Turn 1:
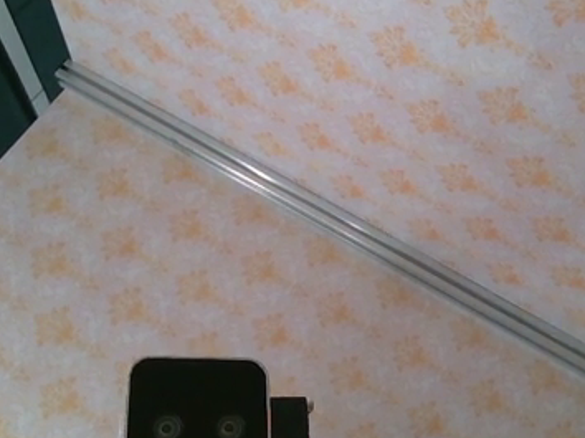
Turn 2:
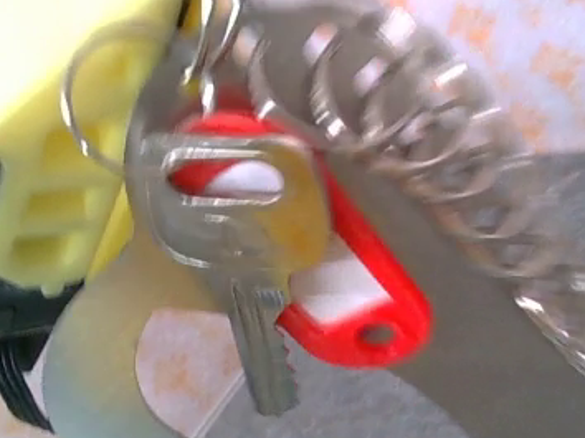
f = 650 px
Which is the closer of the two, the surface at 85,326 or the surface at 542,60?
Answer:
the surface at 85,326
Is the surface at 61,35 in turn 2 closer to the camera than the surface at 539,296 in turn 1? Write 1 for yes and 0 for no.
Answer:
1
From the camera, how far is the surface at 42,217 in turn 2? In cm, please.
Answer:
about 10.1 cm
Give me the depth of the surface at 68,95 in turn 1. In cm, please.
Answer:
about 102.3 cm
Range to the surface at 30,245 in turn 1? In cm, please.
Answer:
about 91.5 cm
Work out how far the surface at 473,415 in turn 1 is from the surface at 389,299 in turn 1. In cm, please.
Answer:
about 19.9 cm
